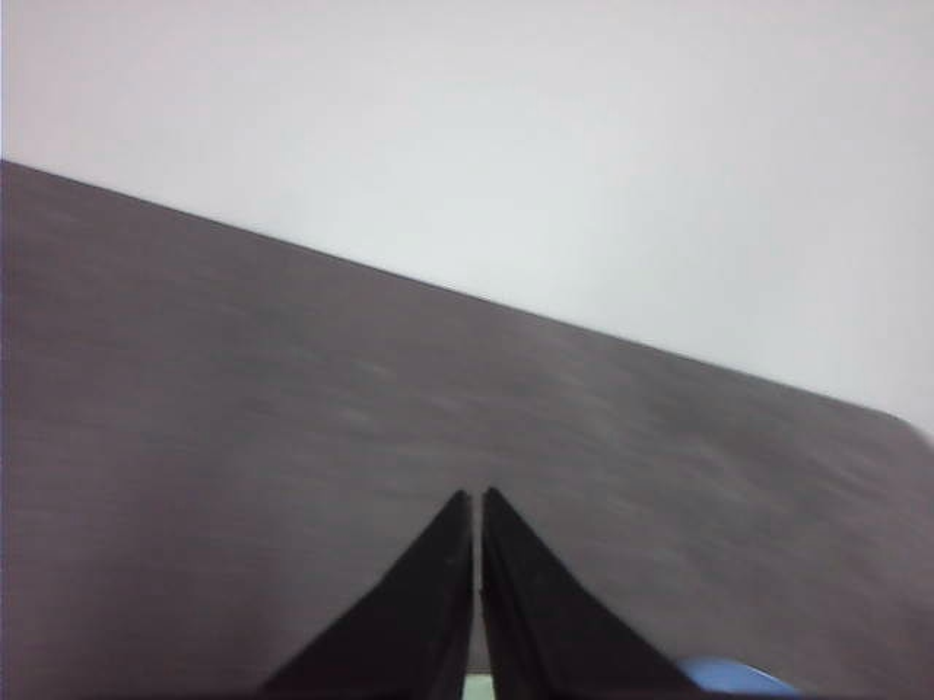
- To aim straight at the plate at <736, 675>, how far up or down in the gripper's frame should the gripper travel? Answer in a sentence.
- In the gripper's frame, the plate at <736, 675> sits relative to its pointing line, up or down, at 31.1 cm down.
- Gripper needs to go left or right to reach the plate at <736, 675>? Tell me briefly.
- The plate at <736, 675> lies to the gripper's right.
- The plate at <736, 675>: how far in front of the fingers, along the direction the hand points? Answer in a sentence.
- The fingertips would come level with the plate at <736, 675> after a forward move of 25.7 cm.
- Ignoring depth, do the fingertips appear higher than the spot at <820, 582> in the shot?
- Yes.
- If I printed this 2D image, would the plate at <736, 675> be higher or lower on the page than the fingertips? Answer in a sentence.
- In the 2D image, the plate at <736, 675> appears lower than the fingertips.
